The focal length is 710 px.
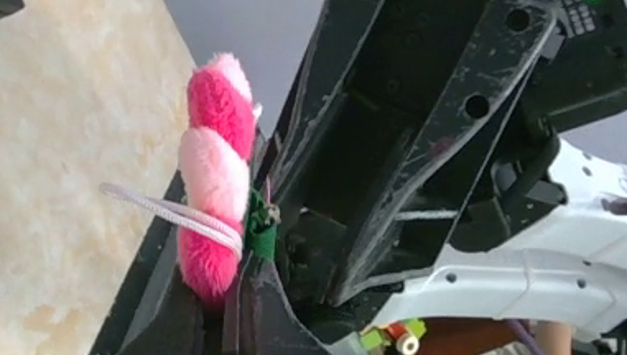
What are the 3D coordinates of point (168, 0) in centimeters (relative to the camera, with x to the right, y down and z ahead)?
(-15.5, -18.8, 74.5)

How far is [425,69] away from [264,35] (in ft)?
1.73

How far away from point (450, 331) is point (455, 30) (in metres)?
0.81

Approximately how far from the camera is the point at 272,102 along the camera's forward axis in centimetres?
80.2

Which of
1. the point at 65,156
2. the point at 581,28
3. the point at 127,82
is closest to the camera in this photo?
the point at 581,28

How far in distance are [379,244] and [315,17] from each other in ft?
1.77

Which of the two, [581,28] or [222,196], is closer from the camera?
[222,196]

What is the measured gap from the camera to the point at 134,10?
60.7cm

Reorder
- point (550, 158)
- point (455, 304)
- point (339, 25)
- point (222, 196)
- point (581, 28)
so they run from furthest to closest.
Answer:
point (455, 304) → point (550, 158) → point (581, 28) → point (339, 25) → point (222, 196)

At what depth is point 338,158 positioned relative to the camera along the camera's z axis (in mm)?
241

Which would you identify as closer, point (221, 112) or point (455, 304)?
point (221, 112)

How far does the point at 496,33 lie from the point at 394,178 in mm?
64

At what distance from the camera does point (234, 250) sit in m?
0.12

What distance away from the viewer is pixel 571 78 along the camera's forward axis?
0.33 metres

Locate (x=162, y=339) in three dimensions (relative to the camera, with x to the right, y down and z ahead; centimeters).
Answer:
(-2.2, 2.3, 10.0)

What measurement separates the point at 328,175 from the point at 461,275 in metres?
0.29

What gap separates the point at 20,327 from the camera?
363mm

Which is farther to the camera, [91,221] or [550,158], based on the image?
[91,221]

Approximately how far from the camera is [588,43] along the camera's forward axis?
12.58 inches

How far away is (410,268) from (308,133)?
0.07 m

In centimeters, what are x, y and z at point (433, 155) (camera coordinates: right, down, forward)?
(3.7, -0.7, 22.8)

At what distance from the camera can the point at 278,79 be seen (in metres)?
0.79

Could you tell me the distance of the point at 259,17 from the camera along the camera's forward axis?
2.460ft
